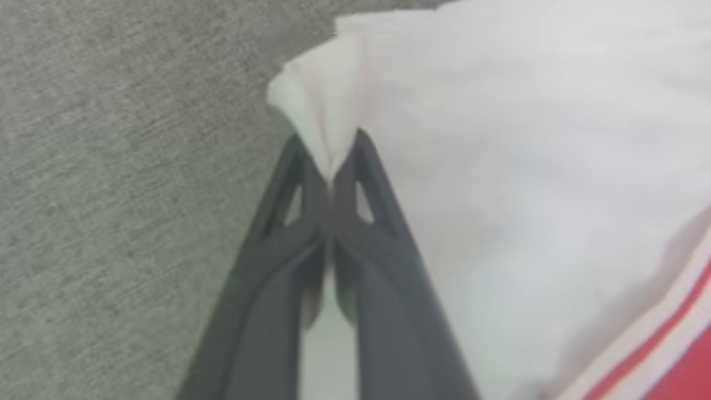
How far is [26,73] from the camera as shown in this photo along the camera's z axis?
0.134 metres

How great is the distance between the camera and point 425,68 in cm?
13.7

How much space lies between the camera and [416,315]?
71 millimetres

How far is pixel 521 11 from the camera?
137 mm

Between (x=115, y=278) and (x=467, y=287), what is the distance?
8.0 centimetres

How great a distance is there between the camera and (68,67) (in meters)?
0.135

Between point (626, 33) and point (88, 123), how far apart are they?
0.129 metres

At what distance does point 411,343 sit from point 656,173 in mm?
101

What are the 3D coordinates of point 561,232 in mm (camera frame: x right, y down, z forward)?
(48, 7, 141)

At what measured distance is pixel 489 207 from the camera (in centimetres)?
13.9

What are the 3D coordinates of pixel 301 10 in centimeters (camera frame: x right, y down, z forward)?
(-1.3, -4.5, 13.8)

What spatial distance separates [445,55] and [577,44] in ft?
0.104

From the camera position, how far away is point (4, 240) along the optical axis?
0.136 metres

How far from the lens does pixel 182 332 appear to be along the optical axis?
0.142 metres

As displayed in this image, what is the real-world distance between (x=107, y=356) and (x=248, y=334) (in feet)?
0.282

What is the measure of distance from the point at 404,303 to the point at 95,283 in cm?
9.3

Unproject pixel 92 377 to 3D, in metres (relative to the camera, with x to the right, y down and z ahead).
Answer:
(-0.059, 0.040, 0.141)

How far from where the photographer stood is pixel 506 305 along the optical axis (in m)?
0.142
